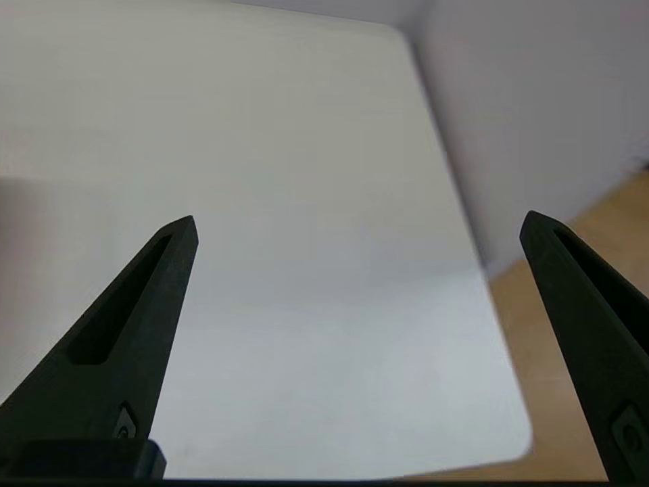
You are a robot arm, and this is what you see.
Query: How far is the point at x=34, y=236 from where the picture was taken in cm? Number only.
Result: 36.5
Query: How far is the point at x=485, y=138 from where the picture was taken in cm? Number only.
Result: 47.9
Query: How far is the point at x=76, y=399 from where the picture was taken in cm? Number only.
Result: 6.9
